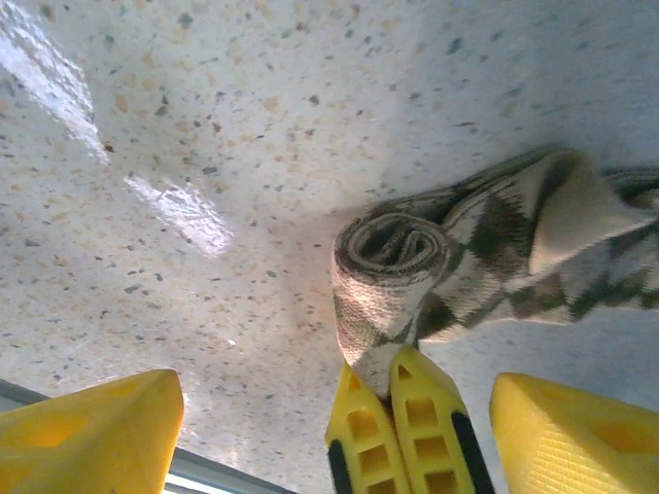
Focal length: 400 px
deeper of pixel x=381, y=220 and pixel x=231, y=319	Pixel x=231, y=319
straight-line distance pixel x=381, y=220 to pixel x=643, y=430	8.1 centimeters
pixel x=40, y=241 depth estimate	11.5 centimeters
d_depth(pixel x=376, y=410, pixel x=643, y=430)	7.7 centimeters
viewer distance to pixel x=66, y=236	11.6 centimeters
